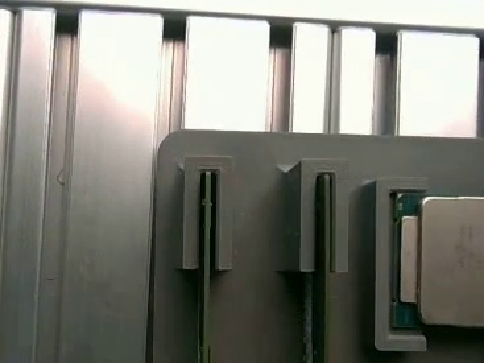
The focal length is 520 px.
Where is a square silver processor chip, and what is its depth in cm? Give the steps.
Location: (474, 236)
Edge pixels: (474, 198), (474, 326)
Size in pixels = 326 - 198 = 128 px
Real size ~ 4.2 cm
Depth = focal length * real size / size in pixels = 520 * 4.2 / 128 = 17.1 cm
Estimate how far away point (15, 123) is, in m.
0.190
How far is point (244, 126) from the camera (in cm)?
19.0
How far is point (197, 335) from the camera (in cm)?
18.4
